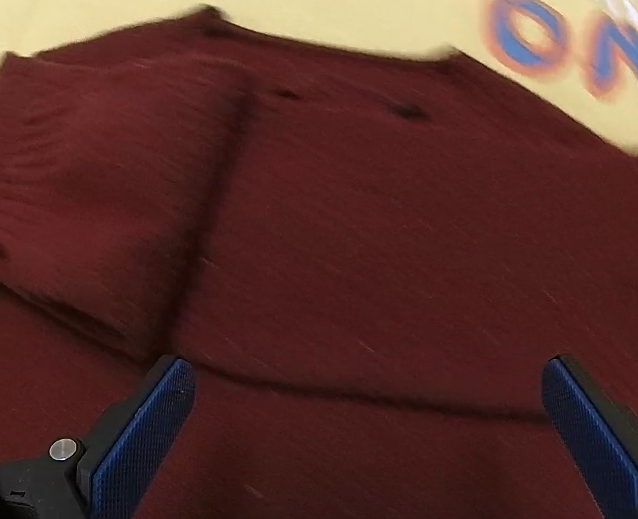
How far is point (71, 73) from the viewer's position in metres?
0.252

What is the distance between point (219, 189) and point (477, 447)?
0.602 ft

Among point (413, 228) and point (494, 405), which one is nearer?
point (494, 405)

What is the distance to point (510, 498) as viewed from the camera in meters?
0.158

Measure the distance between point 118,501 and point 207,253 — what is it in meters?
0.149

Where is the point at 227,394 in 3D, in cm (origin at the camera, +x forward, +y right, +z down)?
(18.6, -4.4, 6.3)

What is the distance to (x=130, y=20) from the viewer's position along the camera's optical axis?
0.959 feet

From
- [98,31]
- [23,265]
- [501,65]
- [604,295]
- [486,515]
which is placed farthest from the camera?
[98,31]

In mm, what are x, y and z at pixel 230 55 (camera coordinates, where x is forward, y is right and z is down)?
(248, -62, -133)

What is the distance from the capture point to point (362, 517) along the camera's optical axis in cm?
16.2

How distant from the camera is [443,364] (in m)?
0.181

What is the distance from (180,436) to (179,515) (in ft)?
0.134

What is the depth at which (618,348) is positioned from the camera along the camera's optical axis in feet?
0.564

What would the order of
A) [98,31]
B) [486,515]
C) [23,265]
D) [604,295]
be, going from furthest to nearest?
1. [98,31]
2. [23,265]
3. [604,295]
4. [486,515]

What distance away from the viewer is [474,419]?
17.2cm

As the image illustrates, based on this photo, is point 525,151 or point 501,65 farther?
point 501,65

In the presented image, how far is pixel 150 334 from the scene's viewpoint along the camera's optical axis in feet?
0.631

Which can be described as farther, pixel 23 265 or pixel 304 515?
pixel 23 265

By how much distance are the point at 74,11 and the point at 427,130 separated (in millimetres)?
370

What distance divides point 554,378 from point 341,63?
0.219 metres

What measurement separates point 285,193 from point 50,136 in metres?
0.181

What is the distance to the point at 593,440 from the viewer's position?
7.4cm

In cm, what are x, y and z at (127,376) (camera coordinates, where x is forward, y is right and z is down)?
(19.1, -9.8, 6.0)
